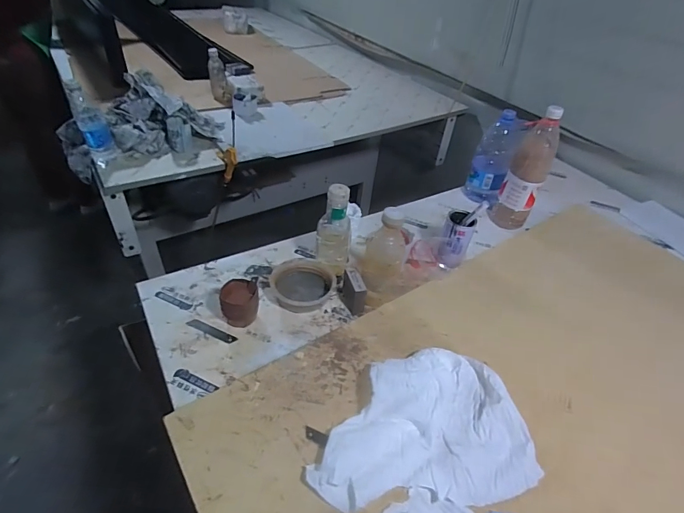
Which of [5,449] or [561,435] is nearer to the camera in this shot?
[561,435]

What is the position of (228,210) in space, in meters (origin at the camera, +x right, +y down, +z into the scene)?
(-0.496, -0.203, 1.703)

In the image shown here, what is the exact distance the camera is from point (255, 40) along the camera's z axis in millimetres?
2179

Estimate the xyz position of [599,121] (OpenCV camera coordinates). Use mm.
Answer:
(849, -444, 1277)

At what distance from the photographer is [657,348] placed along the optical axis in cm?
85.1

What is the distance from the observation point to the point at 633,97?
1.182 meters

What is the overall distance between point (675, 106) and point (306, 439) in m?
1.336

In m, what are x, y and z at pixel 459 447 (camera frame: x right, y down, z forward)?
(0.173, 0.280, 0.569)

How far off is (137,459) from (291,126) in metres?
1.348

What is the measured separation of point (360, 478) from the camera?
52.6cm

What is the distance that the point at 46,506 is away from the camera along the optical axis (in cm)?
131.8

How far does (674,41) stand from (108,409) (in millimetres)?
2192

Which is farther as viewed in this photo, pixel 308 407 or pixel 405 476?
pixel 308 407

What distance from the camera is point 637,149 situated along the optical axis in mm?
1232

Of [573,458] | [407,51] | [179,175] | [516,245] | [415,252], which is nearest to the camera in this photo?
[573,458]

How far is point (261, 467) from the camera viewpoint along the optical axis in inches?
21.27

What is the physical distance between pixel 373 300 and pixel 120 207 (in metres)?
0.757

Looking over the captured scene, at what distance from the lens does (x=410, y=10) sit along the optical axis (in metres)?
1.851

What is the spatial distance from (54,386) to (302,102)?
1452mm

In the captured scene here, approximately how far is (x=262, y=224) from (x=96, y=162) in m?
1.204

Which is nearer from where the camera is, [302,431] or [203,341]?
[302,431]

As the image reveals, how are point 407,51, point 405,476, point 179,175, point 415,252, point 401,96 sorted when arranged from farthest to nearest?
point 407,51 > point 401,96 > point 179,175 > point 415,252 > point 405,476

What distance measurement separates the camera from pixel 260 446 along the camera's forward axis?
0.560 metres
